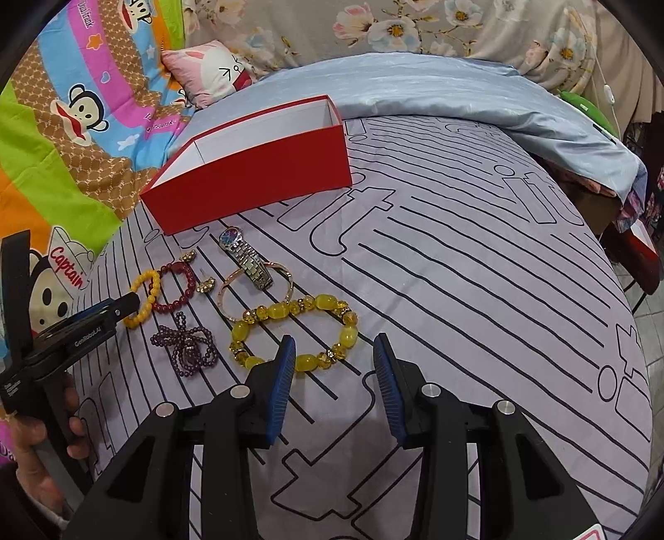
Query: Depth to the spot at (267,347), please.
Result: That's 15.7 cm.
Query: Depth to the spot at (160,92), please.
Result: That's 54.4 cm.
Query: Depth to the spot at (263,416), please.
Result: That's 7.0 cm.
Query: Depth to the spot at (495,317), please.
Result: That's 13.6 cm.
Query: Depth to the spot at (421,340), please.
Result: That's 14.0 cm.
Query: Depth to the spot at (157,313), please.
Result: That's 19.3 cm.
